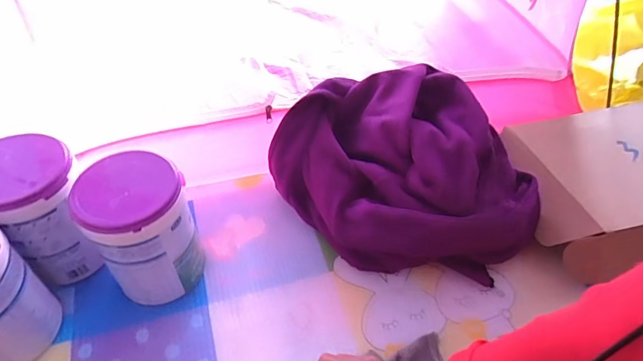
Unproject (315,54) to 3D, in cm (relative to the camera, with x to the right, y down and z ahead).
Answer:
(-1.4, -31.0, 105.5)

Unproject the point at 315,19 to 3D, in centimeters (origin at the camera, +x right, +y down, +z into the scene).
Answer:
(-1.7, -44.0, 116.9)

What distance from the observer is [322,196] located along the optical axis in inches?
25.97

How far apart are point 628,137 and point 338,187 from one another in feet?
1.792

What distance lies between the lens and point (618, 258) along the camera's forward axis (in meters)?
0.624

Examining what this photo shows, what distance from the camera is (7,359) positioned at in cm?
53.4

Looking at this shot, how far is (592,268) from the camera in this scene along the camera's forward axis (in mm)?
628

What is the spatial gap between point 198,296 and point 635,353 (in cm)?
52.8

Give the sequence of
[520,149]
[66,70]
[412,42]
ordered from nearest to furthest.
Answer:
[520,149] < [412,42] < [66,70]

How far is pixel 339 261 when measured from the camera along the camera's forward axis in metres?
0.675

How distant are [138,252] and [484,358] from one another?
403mm

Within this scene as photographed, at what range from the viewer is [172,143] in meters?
0.712

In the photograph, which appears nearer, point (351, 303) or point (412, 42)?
point (351, 303)

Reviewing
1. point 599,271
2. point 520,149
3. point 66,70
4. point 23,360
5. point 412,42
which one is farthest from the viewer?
point 66,70

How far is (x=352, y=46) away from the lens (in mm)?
1066

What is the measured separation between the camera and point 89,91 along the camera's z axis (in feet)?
5.573

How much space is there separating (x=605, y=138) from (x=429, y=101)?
0.358 meters

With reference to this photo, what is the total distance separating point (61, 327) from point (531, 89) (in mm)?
915

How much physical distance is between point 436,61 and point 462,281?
664 millimetres

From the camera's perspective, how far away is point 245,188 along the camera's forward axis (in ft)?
2.550

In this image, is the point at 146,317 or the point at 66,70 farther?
the point at 66,70

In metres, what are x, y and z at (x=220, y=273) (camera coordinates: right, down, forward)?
(-0.155, 0.143, 0.661)
